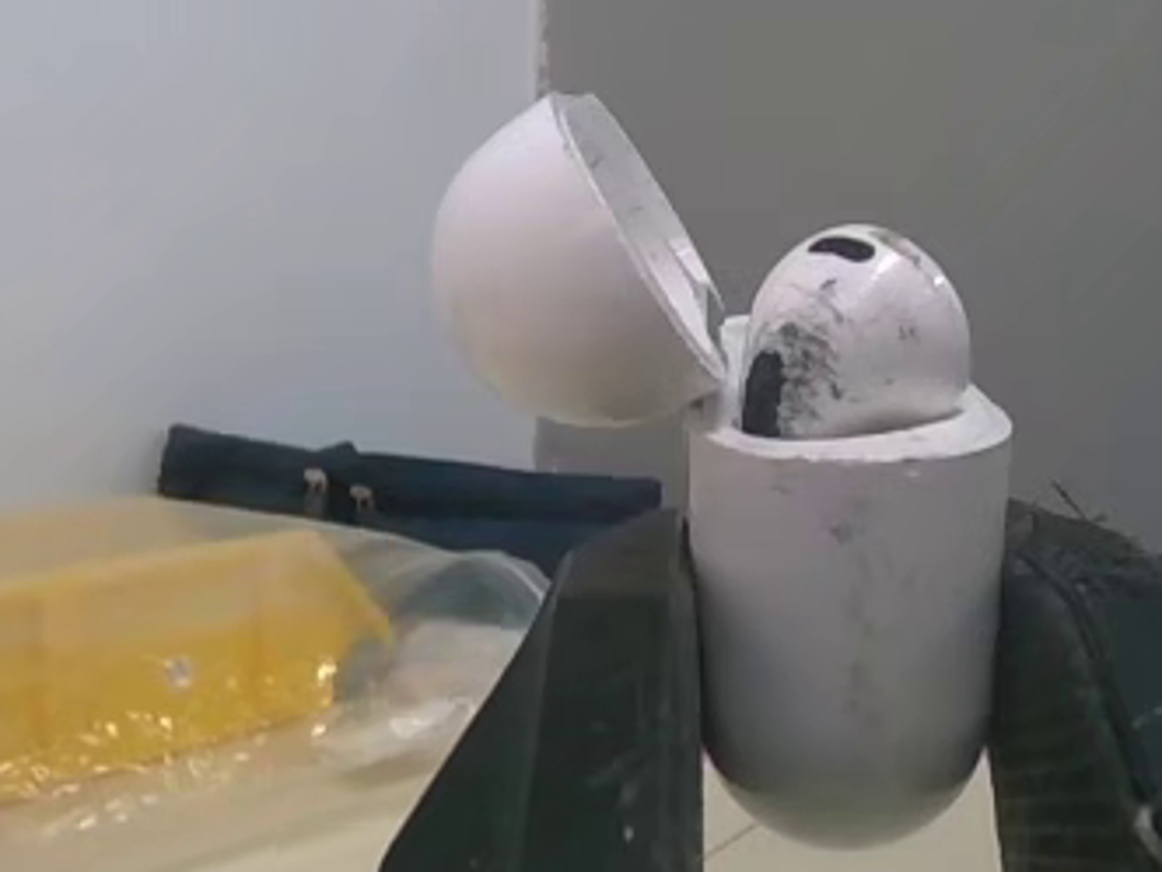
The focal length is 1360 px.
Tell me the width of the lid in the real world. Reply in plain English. For the lid, the width is 17 mm.
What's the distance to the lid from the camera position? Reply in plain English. The lid is at a depth of 85 mm.
